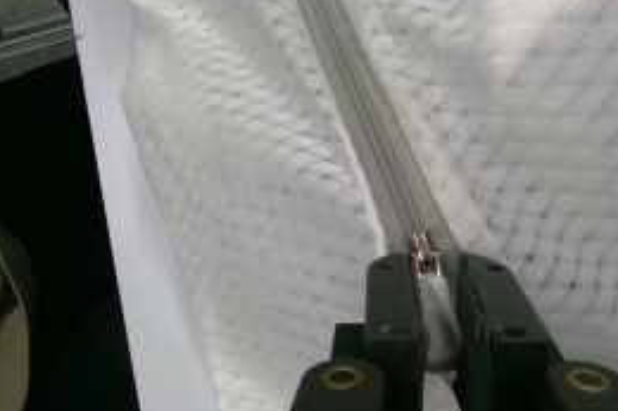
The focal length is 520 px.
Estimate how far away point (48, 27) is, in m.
1.125
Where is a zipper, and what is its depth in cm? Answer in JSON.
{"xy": [414, 226], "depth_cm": 11.6}
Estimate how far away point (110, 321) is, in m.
0.302
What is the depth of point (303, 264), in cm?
13.2
